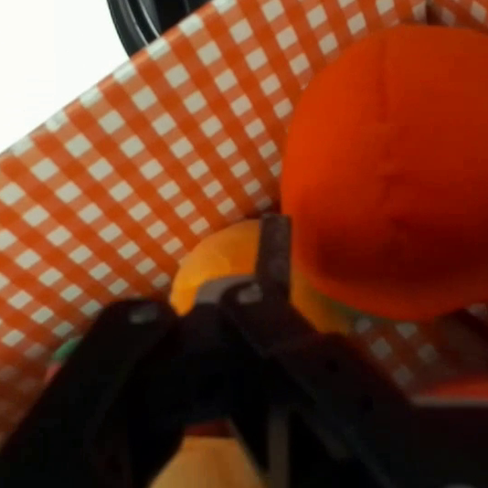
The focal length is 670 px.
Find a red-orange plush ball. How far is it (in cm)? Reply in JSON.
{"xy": [436, 173], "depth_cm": 16.1}
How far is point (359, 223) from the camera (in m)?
0.166
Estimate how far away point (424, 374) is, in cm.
21.9
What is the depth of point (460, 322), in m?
0.216
